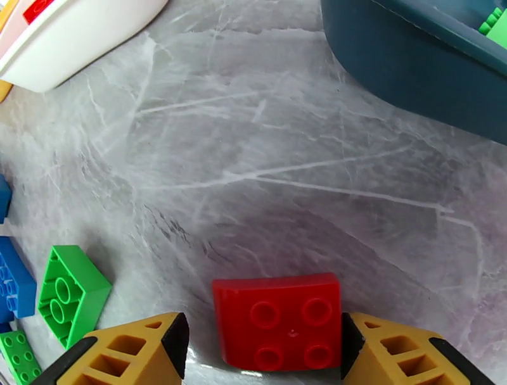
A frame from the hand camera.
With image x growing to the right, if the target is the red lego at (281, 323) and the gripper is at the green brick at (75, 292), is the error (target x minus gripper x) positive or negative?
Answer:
positive
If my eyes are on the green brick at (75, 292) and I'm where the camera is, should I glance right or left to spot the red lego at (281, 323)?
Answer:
right
